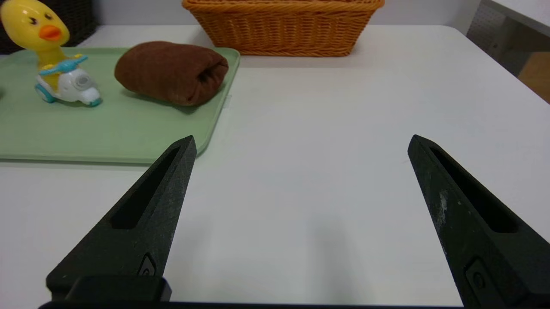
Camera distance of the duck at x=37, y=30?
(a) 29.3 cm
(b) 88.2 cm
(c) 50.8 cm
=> (a)
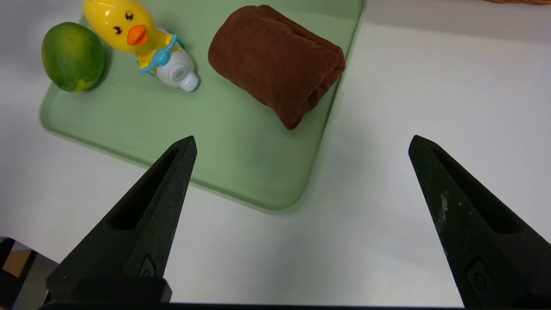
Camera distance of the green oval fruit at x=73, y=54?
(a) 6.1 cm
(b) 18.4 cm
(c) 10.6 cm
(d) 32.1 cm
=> (d)
